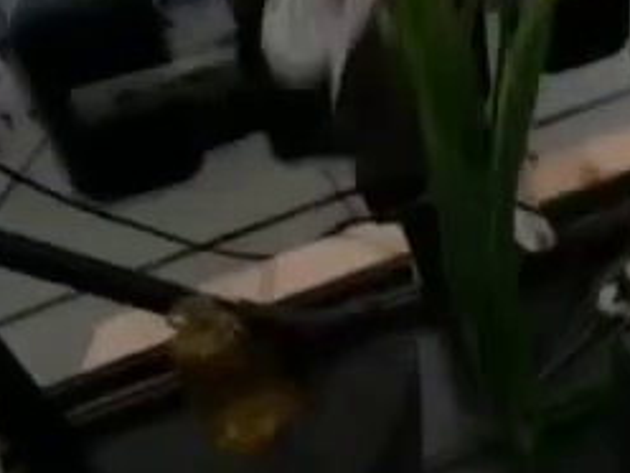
pixel (x=356, y=464) camera range (m) = 0.07
larger camera distance pixel (x=179, y=222) or the hanging stems near (x=483, y=247) = pixel (x=179, y=222)
pixel (x=29, y=321) z-depth (m) = 3.04
pixel (x=473, y=291) depth (m) = 0.21
range to pixel (x=448, y=16) (m) = 0.18
shallower of pixel (x=41, y=273) and pixel (x=6, y=138) = pixel (x=41, y=273)
pixel (x=179, y=222) distance from the hanging stems near (x=483, y=247) (m) = 3.12
Euclidean pixel (x=448, y=16)–pixel (x=473, y=291) (m) = 0.07
